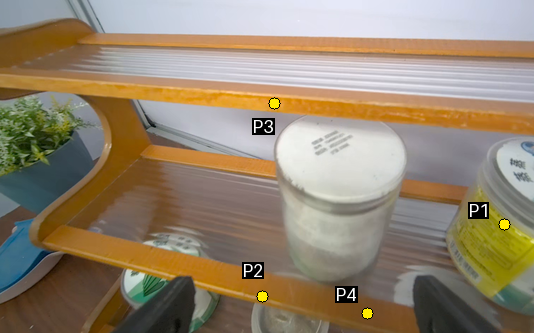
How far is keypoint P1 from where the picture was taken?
about 5.3 inches
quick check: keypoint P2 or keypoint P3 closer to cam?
keypoint P3
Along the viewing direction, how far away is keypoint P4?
about 6.5 inches
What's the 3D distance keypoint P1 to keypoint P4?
about 4.1 inches
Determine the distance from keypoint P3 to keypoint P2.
about 5.4 inches
